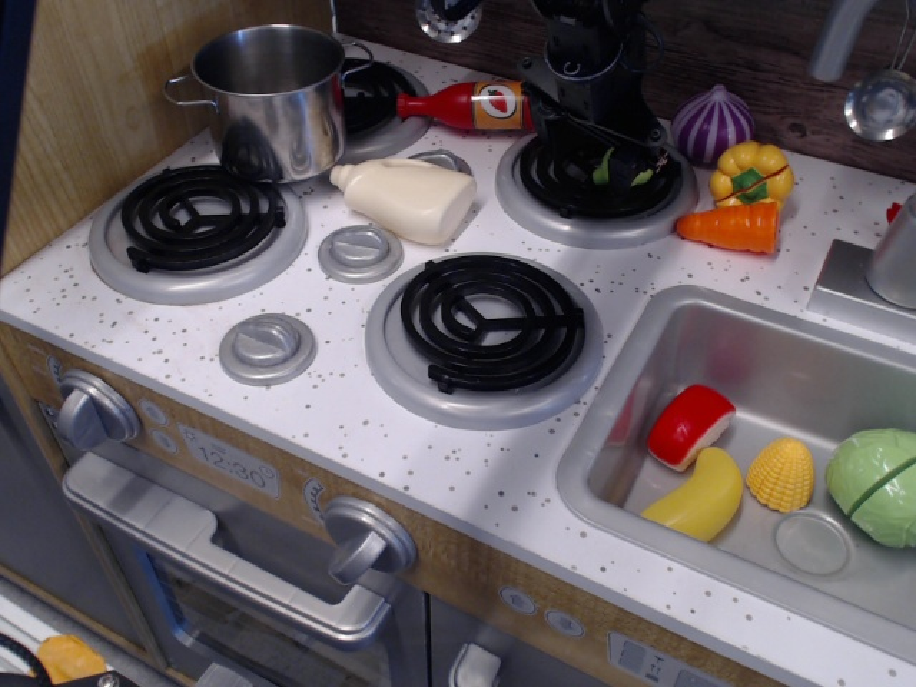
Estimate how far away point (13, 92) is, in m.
0.162
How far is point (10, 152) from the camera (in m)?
0.165
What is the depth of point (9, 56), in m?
0.158
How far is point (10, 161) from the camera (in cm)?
16.6
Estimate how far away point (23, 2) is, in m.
0.157
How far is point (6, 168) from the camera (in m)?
0.166
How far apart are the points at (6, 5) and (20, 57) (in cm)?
1.0
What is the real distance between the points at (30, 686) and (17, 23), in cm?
19.9
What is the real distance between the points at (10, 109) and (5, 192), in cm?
1.6
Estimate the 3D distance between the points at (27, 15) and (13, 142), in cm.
2.3
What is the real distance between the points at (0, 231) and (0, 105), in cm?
2.4
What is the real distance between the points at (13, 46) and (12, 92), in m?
0.008
